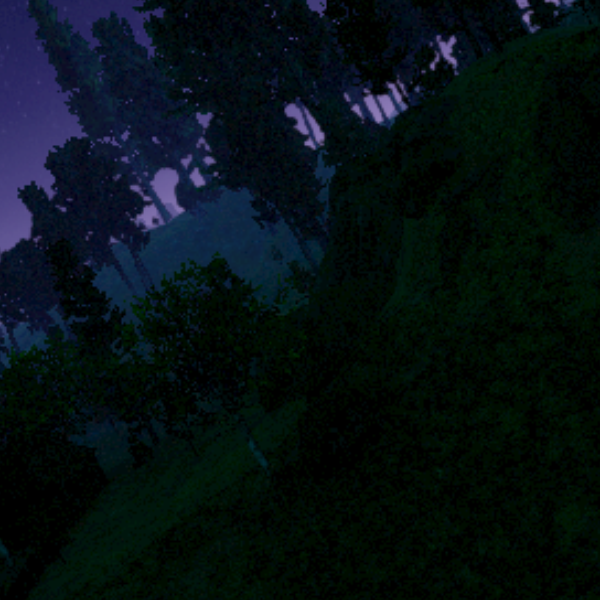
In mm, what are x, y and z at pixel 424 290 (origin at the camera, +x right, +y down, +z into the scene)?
(6424, -571, 36826)

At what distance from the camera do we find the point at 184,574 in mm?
29463

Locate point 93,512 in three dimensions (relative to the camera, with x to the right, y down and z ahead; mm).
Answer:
(-16323, 16703, 55664)

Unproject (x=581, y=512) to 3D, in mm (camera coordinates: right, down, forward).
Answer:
(6669, 5036, 17138)

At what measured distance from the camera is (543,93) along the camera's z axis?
32.3m

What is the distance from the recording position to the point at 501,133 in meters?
33.6

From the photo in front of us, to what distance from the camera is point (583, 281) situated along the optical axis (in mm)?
25546

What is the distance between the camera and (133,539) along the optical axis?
1548 inches

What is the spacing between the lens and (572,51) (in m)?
32.4

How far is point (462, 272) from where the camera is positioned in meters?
34.2

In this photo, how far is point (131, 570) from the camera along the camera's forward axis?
3382 centimetres

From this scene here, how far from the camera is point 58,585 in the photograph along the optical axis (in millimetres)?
38461

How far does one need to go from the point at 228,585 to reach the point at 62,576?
18424mm
